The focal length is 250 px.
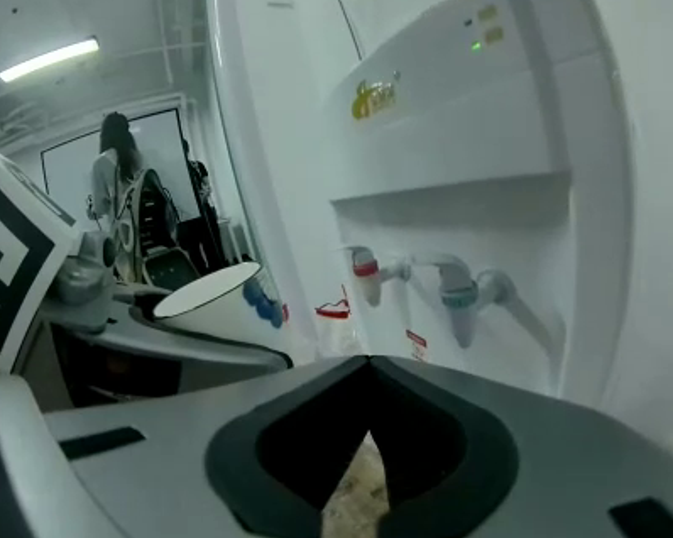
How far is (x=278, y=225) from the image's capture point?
28.55 inches

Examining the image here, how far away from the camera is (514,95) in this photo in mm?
77

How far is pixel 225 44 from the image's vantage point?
21.52 inches

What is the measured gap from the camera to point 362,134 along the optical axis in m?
0.176

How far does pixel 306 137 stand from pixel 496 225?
69.1cm

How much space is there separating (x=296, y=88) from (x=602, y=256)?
0.811 metres

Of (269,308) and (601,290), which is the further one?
(269,308)

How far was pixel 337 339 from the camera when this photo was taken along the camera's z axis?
0.620 meters

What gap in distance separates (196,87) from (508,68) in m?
4.426

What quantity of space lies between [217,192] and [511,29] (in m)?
3.772

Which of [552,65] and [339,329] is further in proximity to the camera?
[339,329]

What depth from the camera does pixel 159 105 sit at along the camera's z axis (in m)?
2.931

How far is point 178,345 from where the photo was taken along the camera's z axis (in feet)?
0.420

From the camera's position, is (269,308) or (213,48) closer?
(269,308)

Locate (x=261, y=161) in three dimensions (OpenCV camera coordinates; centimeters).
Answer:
(-21.7, -29.2, 66.8)

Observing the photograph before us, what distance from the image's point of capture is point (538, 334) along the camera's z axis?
14.1 cm

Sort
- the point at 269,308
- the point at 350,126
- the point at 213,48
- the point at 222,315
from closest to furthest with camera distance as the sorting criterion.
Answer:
the point at 222,315 → the point at 269,308 → the point at 350,126 → the point at 213,48

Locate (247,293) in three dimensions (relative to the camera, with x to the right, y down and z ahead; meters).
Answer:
(-0.048, 0.014, 0.140)

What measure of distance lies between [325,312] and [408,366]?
0.562 meters

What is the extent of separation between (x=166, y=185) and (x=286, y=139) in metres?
1.533

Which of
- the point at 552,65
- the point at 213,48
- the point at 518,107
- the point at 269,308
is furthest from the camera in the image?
the point at 213,48

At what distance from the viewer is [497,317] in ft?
0.549

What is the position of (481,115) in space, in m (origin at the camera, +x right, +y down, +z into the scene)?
(0.068, -0.071, 0.094)
